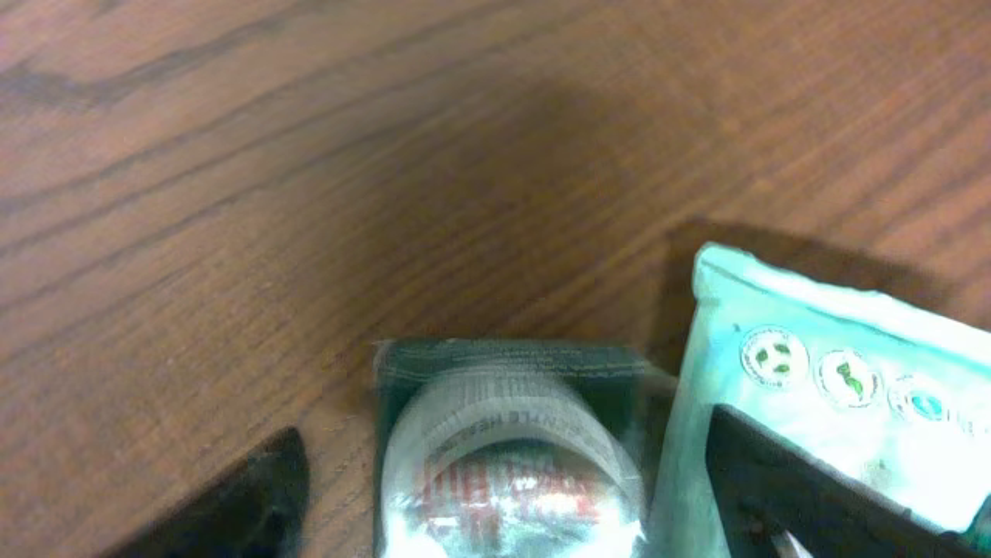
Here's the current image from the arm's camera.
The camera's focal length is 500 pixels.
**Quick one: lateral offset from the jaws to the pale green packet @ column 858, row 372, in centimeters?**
Right by 8.4 cm

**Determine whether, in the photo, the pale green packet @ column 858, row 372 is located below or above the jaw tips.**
Above

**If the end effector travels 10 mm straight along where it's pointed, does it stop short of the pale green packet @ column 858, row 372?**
Yep

